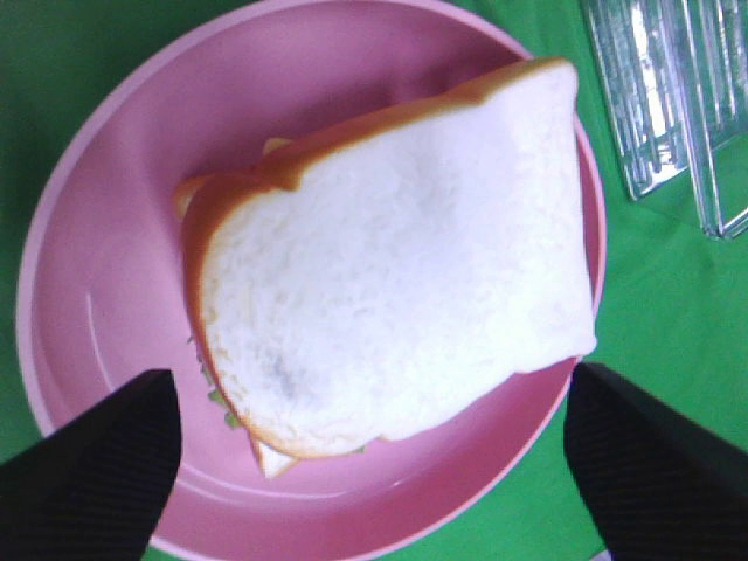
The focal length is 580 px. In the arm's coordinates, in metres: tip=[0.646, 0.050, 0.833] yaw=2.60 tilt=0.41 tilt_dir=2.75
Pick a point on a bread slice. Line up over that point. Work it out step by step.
Bread slice: at (393, 265)
Going straight down, the gripper lands at: (305, 323)
Offset right in the image ≈ 0.027 m
Offset up in the image ≈ 0.014 m
Image right, in the arm's axes = (cos(yaw), sin(yaw)) = (cos(2.60), sin(2.60)) = (-0.857, 0.516)
Image up, in the arm's axes = (-sin(yaw), cos(yaw)) = (-0.516, -0.857)
Move = offset right × image right + offset up × image up = 0.027 × (-0.857, 0.516) + 0.014 × (-0.516, -0.857) = (-0.030, 0.002) m
Target = tip + move = (0.646, 0.050) + (-0.030, 0.002) = (0.616, 0.052) m
Length of the move = √((-0.030)² + 0.002²) = 0.030 m
Already lined up (within 0.02 m)? 0.030 ≥ 0.02, so no
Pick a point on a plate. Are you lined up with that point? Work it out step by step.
Plate: at (278, 67)
Going straight down, the gripper lands at: (305, 323)
Offset right in the image ≈ 0.007 m (measured in the arm's xy plane; from this camera angle, the point appears left of the landing spot)
Offset up in the image ≈ 0.067 m
Image right, in the arm's axes = (cos(yaw), sin(yaw)) = (cos(2.60), sin(2.60)) = (-0.857, 0.516)
Image up, in the arm's axes = (-sin(yaw), cos(yaw)) = (-0.516, -0.857)
Move = offset right × image right + offset up × image up = 0.007 × (-0.857, 0.516) + 0.067 × (-0.516, -0.857) = (-0.041, -0.054) m
Target = tip + move = (0.646, 0.050) + (-0.041, -0.054) = (0.605, -0.004) m
Length of the move = √((-0.041)² + (-0.054)²) = 0.068 m
Lined up (within 0.02 m)? 0.068 ≥ 0.02, so no
